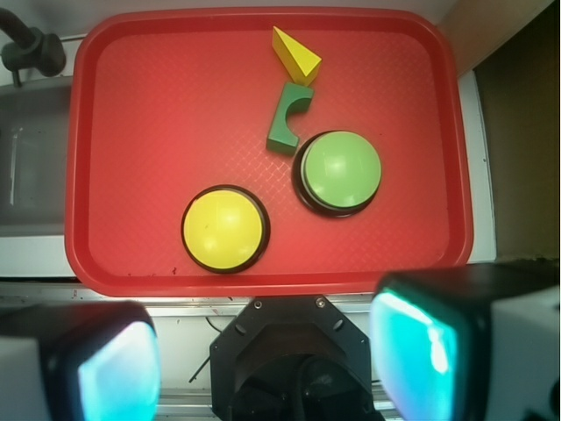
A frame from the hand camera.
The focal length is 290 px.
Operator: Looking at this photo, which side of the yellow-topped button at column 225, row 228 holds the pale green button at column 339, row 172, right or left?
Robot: right
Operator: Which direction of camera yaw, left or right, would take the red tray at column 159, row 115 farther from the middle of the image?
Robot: right
